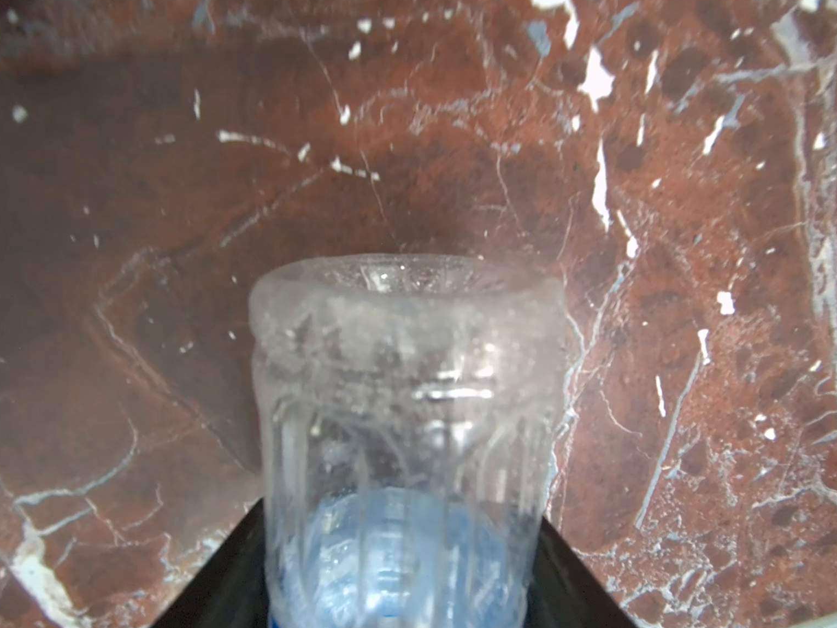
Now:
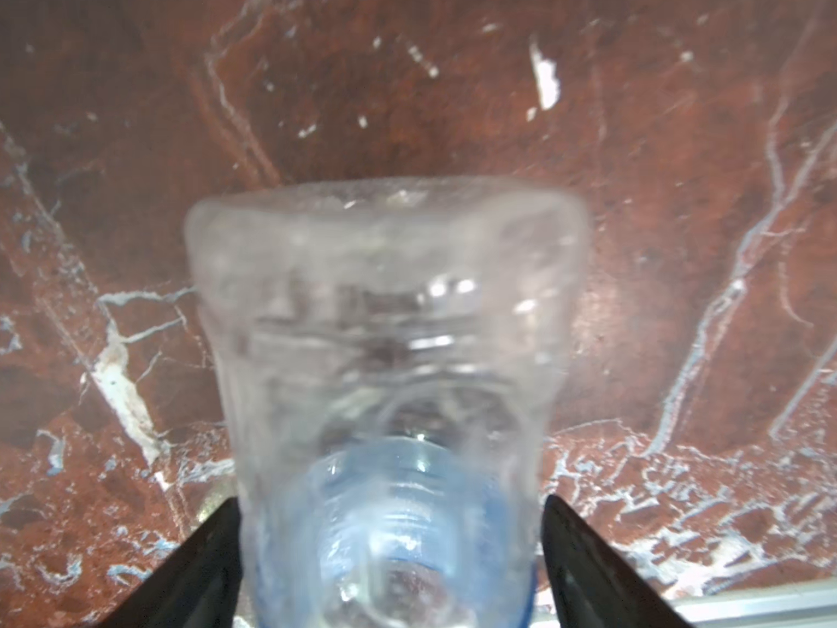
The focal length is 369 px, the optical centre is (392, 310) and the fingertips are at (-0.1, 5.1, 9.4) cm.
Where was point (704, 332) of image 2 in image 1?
[554, 452]
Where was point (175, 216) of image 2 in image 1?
[79, 426]
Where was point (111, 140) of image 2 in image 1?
[19, 376]
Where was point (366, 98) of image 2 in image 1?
[232, 319]
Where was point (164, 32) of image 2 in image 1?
[58, 293]
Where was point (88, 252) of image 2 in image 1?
[3, 464]
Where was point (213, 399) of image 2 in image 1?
[127, 572]
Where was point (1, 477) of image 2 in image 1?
out of view
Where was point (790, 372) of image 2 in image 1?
[637, 473]
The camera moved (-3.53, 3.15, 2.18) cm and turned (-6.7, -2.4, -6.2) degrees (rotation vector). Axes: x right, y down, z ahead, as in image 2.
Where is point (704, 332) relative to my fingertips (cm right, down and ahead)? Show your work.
Match in image 1: (554, 452)
Lens distortion: small
Without the rotation = (554, 452) rotated by (6.7, 2.4, 6.2) degrees = (552, 423)
Shift in x = 552 - 704 = -152 px
Pixels from centre = 552 - 392 = 160 px
Depth = (focal length * move right - pixels from centre * move ahead) / shift = (369 * (-3.53) - 160 * 2.18) / (-152) = (-1302.57 - 348.8) / (-152) = -1651.37 / (-152) = 10.9 cm
Right of the camera = (x - centre x) * depth / focal length = (704 - 392) * 10.9 / 369 = 9.2 cm
Down from the camera = (y - centre y) * depth / focal length = (332 - 310) * 10.9 / 369 = 0.6 cm
From the fingertips = (right, down, depth) - fingertips = (9.2, 0.6, 10.9) - (-0.1, 5.1, 9.4) = (9.3, -4.5, 1.5) cm
Would closing now pinch that exact spot? no
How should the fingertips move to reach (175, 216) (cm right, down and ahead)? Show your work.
Match in image 1: (79, 426)
Lens distortion: small, but non-square pixels can throw off triangulation
Depth ~ 9.4 cm
Right of the camera ~ -5.5 cm
Down from the camera ~ -2.2 cm
From the fingertips = (right, down, depth) - fingertips = (-5.5, -2.2, 9.4) - (-0.1, 5.1, 9.4) = (-5.4, -7.3, 0.0) cm
Would closing now pinch that exact spot? no
